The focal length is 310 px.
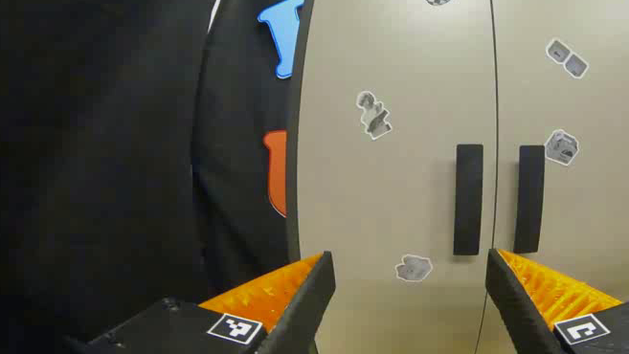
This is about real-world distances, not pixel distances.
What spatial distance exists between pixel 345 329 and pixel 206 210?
0.653 m

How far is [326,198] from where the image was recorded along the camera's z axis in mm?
383

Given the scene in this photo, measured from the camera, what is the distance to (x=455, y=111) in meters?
0.313

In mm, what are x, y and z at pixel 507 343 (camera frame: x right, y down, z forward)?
(251, 313, 338)

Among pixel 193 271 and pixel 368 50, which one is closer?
pixel 368 50

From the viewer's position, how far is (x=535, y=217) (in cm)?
26.6

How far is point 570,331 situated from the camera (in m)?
0.055

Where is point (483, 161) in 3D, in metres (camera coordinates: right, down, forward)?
(0.172, -0.014, 0.279)

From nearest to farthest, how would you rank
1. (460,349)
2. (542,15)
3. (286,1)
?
1. (542,15)
2. (460,349)
3. (286,1)

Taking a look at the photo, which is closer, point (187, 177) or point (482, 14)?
point (482, 14)

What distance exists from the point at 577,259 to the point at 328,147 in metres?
0.367

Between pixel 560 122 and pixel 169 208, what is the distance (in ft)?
3.028

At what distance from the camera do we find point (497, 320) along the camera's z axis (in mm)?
338

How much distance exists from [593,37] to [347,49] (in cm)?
33.5

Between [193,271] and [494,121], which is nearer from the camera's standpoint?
[494,121]

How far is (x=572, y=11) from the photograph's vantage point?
23.2 cm

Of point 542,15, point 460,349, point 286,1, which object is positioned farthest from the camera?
point 286,1

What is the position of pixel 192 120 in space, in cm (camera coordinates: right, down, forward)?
(-38.2, -17.1, 87.6)

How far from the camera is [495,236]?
316mm

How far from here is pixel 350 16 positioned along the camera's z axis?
0.343 m

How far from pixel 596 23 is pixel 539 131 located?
20.6 centimetres

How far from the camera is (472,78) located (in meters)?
0.300

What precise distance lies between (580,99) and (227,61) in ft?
3.049
